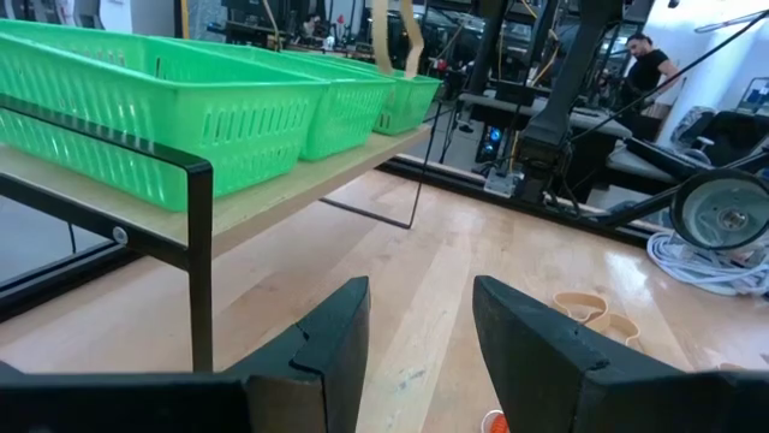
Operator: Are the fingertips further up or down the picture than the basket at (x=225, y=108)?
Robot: down
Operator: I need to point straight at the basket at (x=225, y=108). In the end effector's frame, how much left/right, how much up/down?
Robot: 77 millimetres to the left, 44 millimetres up
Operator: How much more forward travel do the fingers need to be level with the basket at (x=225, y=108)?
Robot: about 68 millimetres
